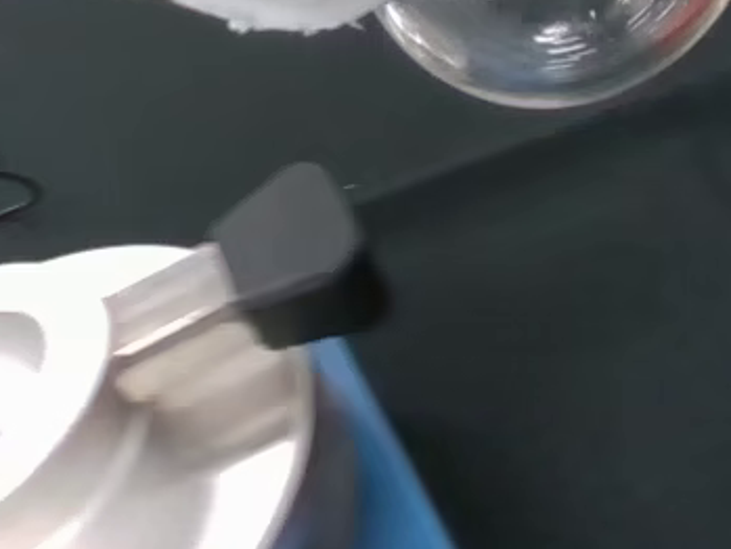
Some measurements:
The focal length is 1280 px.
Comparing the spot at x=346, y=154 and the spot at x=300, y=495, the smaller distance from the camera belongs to the spot at x=300, y=495.
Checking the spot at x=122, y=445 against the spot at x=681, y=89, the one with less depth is the spot at x=122, y=445.
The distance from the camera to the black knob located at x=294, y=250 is 26.6 centimeters.
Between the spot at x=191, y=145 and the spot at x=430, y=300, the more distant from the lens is the spot at x=191, y=145.
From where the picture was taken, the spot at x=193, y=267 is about 27.5 centimeters away.
